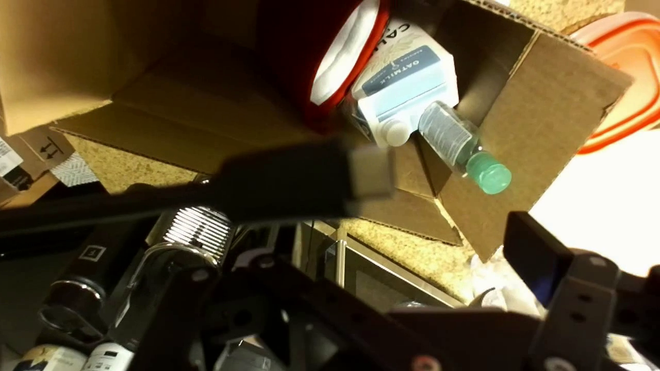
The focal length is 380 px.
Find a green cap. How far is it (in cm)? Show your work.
Position in the image: (489, 173)
Endpoints: (471, 156), (504, 189)
Apparent span = √((504 − 471)² + (189 − 156)²) = 47 px
True span ≈ 3.3 cm
Distance from the camera = focal length × true span / apparent span = 380 × 3.3 / 47 = 26.7 cm
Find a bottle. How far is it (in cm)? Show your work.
Position in the image: (447, 132)
Endpoints: (448, 165), (478, 136)
Apparent span = √((478 − 448)² + (165 − 136)²) = 42 px
True span ≈ 3.2 cm
Distance from the camera = focal length × true span / apparent span = 380 × 3.2 / 42 = 29.0 cm
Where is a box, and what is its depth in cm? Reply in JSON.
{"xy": [141, 67], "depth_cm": 36.0}
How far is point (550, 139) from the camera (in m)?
0.26
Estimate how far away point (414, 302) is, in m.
0.73
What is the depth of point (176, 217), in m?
0.60
